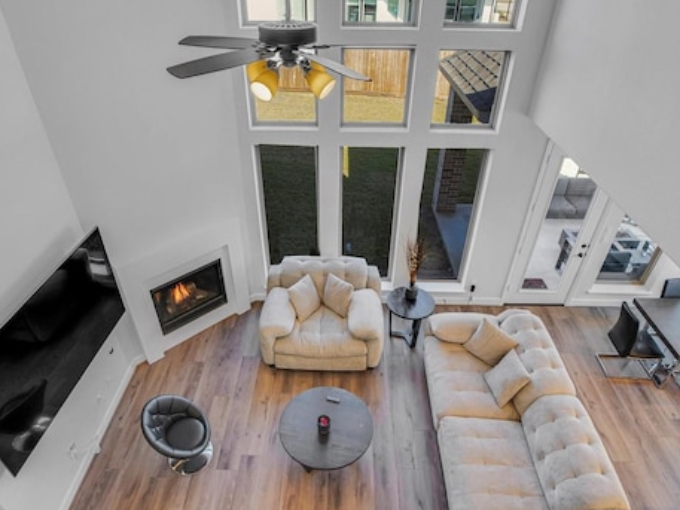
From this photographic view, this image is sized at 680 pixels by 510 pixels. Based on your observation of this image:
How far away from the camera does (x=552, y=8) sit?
14.2 feet

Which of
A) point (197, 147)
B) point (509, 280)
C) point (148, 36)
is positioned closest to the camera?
point (148, 36)

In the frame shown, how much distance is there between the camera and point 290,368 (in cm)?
508

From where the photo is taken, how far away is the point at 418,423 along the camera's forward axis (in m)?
4.63

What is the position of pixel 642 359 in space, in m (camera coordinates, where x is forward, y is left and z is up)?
(5.21, -3.38, -1.17)

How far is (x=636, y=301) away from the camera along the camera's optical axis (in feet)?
16.7

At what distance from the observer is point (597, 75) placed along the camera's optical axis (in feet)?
11.9

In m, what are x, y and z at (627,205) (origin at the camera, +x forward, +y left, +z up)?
(3.31, -2.03, 0.34)

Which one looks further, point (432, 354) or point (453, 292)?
point (453, 292)

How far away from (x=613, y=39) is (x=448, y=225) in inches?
120

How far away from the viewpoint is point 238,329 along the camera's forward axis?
5.69 m

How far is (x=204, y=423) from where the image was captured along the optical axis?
166 inches

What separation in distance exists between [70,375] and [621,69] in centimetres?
481

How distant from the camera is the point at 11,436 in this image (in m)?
3.14

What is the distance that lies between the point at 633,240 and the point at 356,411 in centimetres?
423

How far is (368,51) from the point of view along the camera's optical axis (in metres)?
4.70

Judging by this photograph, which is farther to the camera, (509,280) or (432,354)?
(509,280)

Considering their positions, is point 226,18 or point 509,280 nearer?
point 226,18

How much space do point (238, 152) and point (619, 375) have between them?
4.94 meters

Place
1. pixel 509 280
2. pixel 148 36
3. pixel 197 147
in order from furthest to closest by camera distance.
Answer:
pixel 509 280 → pixel 197 147 → pixel 148 36

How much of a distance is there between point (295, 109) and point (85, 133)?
212 centimetres

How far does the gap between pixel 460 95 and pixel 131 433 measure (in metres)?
4.87

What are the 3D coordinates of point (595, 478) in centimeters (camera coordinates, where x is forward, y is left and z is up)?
(337, -187, -164)
